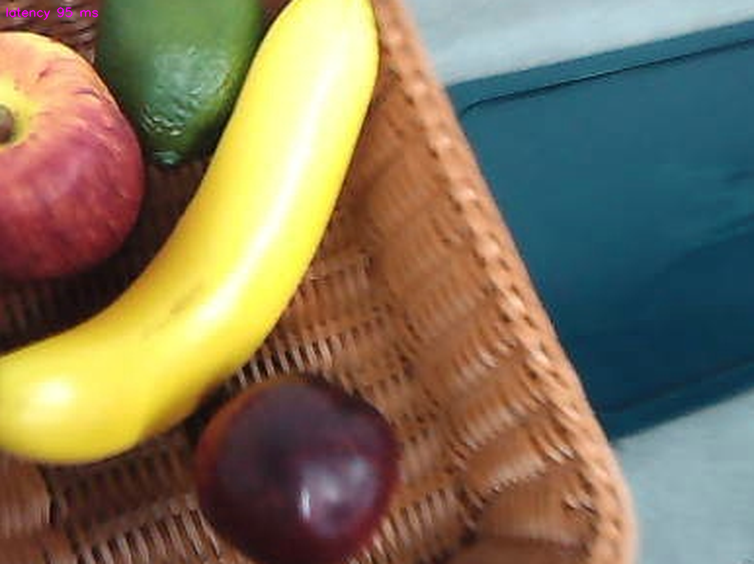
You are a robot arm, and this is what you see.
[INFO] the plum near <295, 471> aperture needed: 57 millimeters.
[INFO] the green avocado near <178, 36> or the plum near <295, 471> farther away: The green avocado.
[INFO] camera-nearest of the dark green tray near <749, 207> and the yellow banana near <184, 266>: The yellow banana.
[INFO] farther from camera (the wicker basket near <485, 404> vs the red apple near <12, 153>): The wicker basket.
